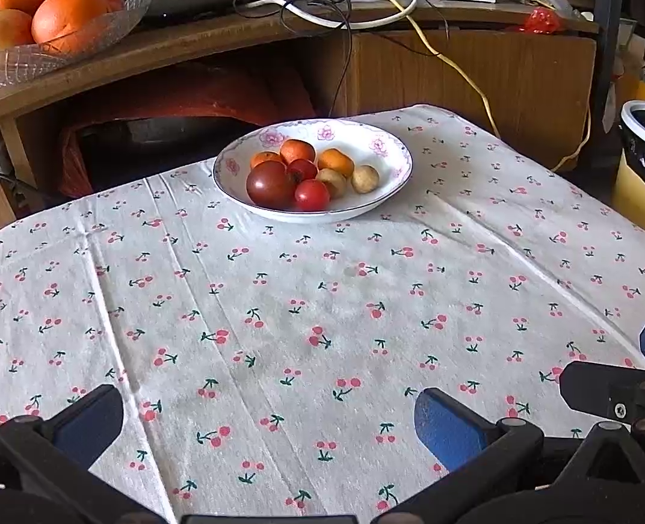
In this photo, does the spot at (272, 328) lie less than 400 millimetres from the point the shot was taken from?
yes
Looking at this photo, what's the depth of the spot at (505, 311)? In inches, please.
11.5 inches
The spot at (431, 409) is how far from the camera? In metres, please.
0.130 metres
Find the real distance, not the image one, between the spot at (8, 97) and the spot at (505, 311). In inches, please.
19.0 inches
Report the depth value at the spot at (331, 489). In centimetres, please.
20.2 centimetres
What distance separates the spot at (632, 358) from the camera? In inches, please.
9.8 inches
